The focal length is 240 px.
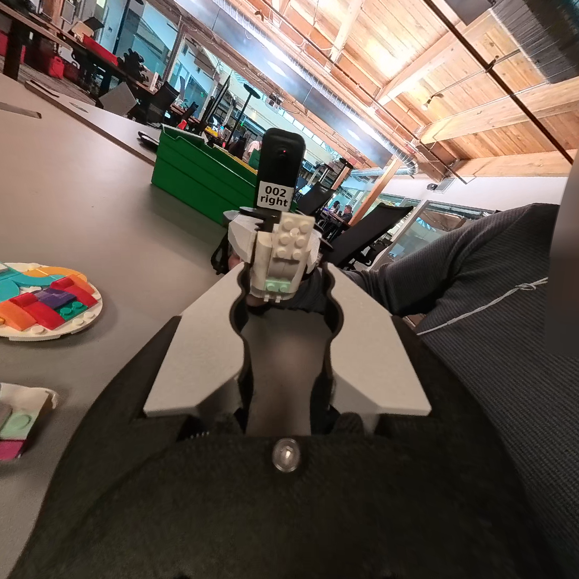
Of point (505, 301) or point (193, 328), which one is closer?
point (193, 328)

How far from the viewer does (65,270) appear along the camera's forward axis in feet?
0.544

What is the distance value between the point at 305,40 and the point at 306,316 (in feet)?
20.892

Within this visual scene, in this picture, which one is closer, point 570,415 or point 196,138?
point 570,415

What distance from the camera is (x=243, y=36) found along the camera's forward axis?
4.770 metres

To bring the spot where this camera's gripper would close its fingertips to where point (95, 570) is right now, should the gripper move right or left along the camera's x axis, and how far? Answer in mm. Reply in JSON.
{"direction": "left", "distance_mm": 30}

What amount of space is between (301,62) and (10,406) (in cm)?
631.3

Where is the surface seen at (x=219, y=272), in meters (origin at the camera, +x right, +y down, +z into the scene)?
(-0.091, -0.022, 0.314)

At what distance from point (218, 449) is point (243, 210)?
228 millimetres

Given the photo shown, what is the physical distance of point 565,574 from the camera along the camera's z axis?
0.153 metres

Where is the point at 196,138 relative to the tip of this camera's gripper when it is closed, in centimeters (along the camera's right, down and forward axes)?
(-21.4, -33.2, 40.7)

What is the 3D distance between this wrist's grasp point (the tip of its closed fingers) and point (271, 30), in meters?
6.395

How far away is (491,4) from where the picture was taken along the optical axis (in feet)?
5.736

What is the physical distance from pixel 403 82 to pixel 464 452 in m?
5.441

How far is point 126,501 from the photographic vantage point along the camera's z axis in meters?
0.044

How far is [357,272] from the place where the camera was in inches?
17.79

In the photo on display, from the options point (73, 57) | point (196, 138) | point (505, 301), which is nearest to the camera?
point (505, 301)

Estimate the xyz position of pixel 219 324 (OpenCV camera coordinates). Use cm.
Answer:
(-2.6, 1.3, 8.9)

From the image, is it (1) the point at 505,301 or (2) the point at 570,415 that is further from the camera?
(1) the point at 505,301

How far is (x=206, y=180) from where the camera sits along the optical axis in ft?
1.468

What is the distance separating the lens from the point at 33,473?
0.313 feet

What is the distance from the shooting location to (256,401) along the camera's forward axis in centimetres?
18.6

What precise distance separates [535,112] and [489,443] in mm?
4495

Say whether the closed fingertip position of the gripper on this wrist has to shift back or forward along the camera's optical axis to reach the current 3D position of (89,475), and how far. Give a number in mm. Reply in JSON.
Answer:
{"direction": "back", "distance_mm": 102}

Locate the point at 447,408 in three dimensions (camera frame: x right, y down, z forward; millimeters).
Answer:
(41, 31, 63)

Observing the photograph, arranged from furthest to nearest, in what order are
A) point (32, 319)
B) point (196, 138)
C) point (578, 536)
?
point (196, 138), point (578, 536), point (32, 319)

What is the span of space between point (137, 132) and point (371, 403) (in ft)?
3.218
